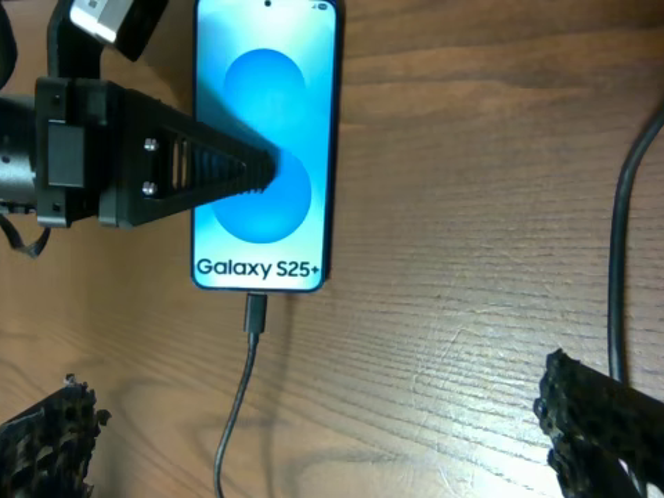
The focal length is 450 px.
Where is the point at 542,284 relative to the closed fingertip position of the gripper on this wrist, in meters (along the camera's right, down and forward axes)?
(0.097, -0.019, 0.104)

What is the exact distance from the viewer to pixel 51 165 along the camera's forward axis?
180mm

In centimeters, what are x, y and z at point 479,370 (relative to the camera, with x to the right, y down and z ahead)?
(6.9, 5.7, 21.8)

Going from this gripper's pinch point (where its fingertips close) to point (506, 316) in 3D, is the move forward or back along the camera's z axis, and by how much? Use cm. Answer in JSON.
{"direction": "forward", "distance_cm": 11.3}

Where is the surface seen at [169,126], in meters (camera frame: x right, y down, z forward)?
(-0.078, -0.059, 0.210)

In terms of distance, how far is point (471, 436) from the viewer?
0.22m

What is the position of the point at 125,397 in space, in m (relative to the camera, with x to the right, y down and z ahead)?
(-0.190, 0.137, 0.398)

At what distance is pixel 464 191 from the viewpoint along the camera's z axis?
8.33 inches

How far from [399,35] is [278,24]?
6.8cm

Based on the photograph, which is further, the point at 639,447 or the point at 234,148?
the point at 234,148

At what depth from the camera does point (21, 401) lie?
53.9 cm

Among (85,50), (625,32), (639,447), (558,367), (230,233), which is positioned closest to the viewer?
(639,447)

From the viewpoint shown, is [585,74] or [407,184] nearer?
[585,74]

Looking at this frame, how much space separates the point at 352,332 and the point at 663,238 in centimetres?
14.6

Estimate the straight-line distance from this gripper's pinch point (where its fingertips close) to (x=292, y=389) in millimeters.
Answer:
198

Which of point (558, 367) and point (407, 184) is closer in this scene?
point (558, 367)

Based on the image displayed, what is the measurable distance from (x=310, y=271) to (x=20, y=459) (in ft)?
0.63

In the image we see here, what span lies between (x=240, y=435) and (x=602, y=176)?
0.27 metres

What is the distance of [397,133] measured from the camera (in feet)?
0.74

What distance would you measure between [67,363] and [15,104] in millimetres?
346

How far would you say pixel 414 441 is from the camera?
24.1 centimetres

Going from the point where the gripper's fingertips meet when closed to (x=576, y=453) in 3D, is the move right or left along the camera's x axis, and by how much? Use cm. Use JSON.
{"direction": "right", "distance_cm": 5.3}

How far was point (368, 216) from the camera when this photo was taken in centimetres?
24.0

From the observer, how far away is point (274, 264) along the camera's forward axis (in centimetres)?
25.9

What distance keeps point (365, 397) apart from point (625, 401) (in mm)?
191

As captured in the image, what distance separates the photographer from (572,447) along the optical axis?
0.286 feet

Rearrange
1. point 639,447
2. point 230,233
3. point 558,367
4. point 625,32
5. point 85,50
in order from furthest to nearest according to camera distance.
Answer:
1. point 230,233
2. point 85,50
3. point 625,32
4. point 558,367
5. point 639,447
